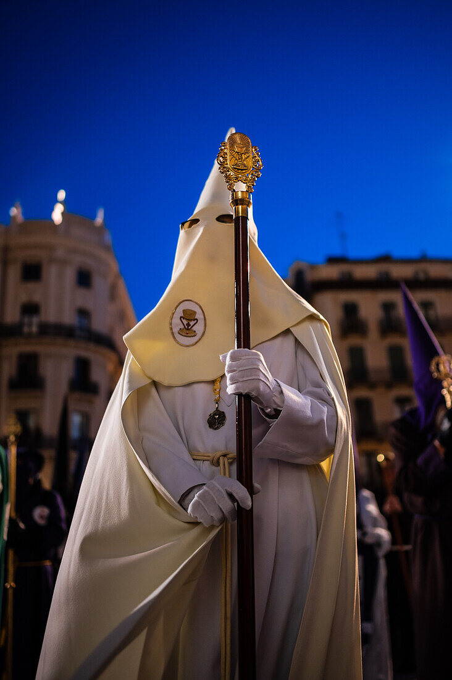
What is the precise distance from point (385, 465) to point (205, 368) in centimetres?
569

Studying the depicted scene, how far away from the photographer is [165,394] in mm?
2779

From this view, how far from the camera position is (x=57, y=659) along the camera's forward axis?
2.16 metres

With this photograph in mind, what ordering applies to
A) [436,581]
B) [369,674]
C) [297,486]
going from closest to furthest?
[297,486]
[436,581]
[369,674]

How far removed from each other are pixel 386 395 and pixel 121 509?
84.5 feet

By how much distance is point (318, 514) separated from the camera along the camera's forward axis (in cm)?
251

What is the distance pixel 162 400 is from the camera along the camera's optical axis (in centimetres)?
278

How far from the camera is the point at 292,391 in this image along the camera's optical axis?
2.38 meters

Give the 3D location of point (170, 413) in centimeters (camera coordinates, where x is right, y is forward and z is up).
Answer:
(-26, 274, -35)

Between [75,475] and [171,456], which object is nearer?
[171,456]

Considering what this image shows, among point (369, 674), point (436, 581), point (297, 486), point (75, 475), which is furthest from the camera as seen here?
point (75, 475)

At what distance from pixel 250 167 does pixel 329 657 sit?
2.00 metres

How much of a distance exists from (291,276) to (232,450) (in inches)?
1074

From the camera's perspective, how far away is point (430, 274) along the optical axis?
29.5m

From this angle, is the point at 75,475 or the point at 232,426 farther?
the point at 75,475

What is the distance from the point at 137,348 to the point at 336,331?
25284 mm

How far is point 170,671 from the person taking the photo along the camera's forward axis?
226 centimetres

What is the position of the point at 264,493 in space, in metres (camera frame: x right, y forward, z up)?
(0.17, 2.49, -0.66)

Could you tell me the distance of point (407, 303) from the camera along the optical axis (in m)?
5.39

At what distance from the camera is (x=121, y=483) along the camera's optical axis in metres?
2.46

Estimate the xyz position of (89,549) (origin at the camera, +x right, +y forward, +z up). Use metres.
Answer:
(-0.55, 2.35, -0.85)

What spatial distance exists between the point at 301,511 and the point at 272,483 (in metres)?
0.17

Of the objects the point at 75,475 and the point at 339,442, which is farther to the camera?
the point at 75,475
